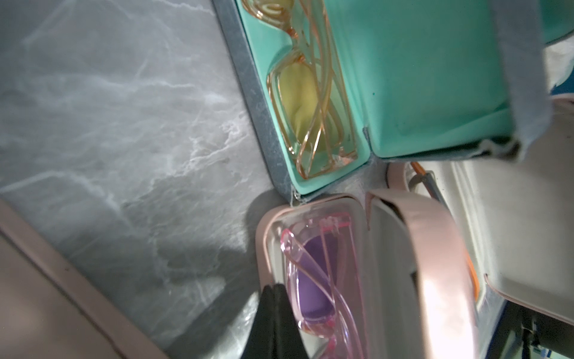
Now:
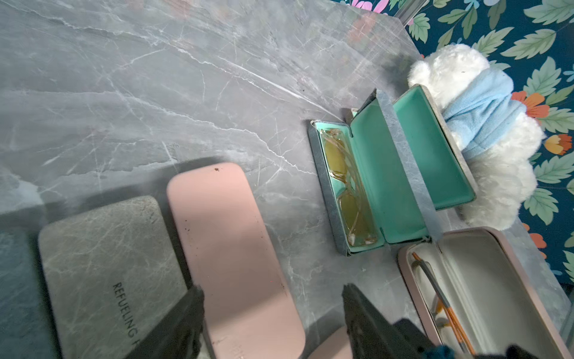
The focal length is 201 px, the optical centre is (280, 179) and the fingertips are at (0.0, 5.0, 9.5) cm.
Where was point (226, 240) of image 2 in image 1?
out of view
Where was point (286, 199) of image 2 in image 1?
[119, 91]
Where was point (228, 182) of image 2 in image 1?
out of view
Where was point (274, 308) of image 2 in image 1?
out of view
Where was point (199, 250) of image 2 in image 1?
out of view
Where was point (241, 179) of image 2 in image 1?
out of view
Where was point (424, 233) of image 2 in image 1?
[492, 130]
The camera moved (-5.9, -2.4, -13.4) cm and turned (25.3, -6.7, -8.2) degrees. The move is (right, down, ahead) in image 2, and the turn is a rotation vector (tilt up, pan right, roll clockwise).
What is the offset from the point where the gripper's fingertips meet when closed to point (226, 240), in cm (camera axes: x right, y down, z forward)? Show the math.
Match in image 1: out of view, so can't triangulate
Depth by eye ≈ 16.2 cm
Right of the camera ≈ -4.3 cm
Down from the camera ≈ 4.6 cm
From the fingertips = (right, down, depth) − fingertips = (-4.3, 4.6, 16.2) − (0.0, 5.0, 9.5) = (-4.3, -0.4, 6.7) cm
Would closing now pinch that exact spot? no
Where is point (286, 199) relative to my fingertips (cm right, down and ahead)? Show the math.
Match in image 1: (119, 91)
Lens distortion: small
Corrected for the turn = (119, 91) rotated by (-25.3, 6.7, 8.2) degrees = (173, 171)
Disparity in x = 173 − 286 = -113 px
Pixels from centre = 173 − 280 = -107 px
Depth = (focal length × move right − pixels from centre × move ahead) / disparity = (201 × (-5.9) − (-107) × (-13.4)) / (-113) = (-1185.9 − 1433.8) / (-113) = -2619.7 / (-113) = 23.2 cm
Right of the camera = (x − centre x) × depth / focal length = (286 − 280) × 23.2 / 201 = 0.7 cm
Down from the camera = (y − centre y) × depth / focal length = (199 − 179) × 23.2 / 201 = 2.3 cm
From the fingertips = (right, down, depth) − fingertips = (0.7, 2.3, 23.2) − (0.0, 5.0, 9.5) = (0.7, -2.7, 13.7) cm
Would closing now pinch that exact spot? no
